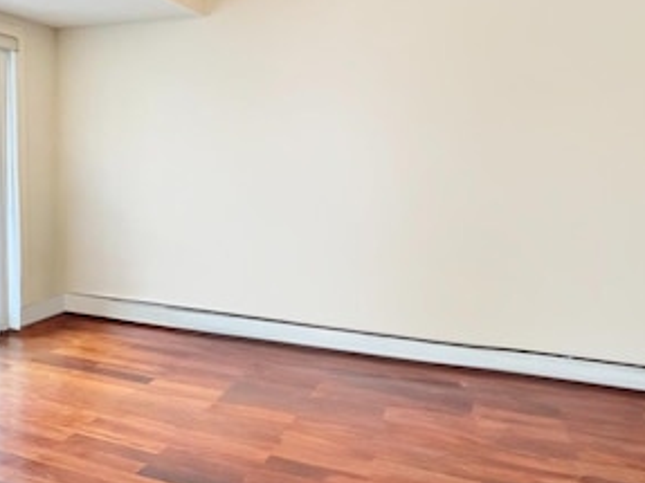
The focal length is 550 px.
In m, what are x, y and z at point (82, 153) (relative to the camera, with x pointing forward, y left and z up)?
(4.30, 2.00, 0.73)

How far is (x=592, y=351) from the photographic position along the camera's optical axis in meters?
3.50

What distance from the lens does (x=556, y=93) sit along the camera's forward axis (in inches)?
132

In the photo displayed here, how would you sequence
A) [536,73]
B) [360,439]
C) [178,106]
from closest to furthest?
[360,439] → [536,73] → [178,106]

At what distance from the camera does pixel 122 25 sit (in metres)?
4.04

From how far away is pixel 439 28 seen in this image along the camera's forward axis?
3.45 metres

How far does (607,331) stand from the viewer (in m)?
3.46

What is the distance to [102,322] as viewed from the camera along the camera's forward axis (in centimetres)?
437

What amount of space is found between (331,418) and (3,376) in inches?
77.3

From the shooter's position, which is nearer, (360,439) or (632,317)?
(360,439)

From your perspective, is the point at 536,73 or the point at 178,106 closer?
the point at 536,73

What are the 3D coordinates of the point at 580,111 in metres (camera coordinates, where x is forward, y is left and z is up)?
(3.32, -1.46, 0.77)

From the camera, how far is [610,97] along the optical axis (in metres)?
3.27

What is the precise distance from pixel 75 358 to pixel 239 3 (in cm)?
269

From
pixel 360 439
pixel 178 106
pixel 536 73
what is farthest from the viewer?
pixel 178 106

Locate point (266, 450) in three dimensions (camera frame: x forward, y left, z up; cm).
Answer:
(257, 28, -94)

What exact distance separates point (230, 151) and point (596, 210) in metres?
2.37

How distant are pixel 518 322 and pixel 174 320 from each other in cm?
246

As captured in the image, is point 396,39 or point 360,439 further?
point 396,39

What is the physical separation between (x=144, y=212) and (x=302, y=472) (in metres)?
2.54

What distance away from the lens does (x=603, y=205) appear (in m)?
3.37

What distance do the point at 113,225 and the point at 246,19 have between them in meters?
1.93

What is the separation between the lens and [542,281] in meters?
3.51
